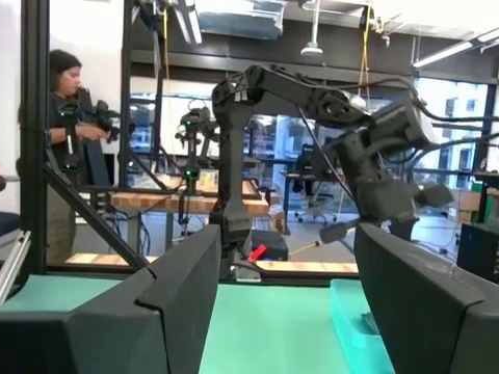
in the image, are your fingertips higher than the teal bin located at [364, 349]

yep

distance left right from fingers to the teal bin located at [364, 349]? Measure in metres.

right 0.119

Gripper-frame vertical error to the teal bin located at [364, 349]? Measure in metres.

down 0.301

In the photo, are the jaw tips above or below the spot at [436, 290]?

above

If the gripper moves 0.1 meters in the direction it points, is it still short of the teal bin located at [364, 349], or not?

yep

